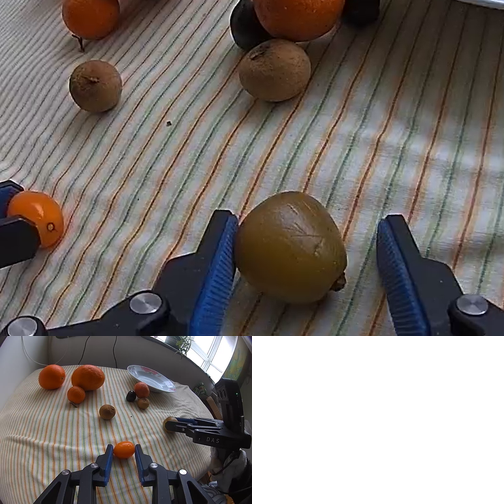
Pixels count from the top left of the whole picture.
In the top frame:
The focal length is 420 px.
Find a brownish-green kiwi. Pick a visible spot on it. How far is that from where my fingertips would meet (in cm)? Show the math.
Where the fingertips would meet: at (307, 234), depth ≈ 12.9 cm
Brownish-green kiwi: at (290, 246), depth ≈ 10.5 cm
Forward = object depth − fingertip depth = 10.5 − 12.9 = -2.4 cm
Right of the fingertips ≈ -0.4 cm
Down from the fingertips ≈ -0.4 cm
Total distance = √(forward² + right² + down²) = √((-2.4)² + (-0.4)² + (-0.4)²) = 2.5 cm
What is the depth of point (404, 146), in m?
0.143
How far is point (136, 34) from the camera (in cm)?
22.4
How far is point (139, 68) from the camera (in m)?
0.203
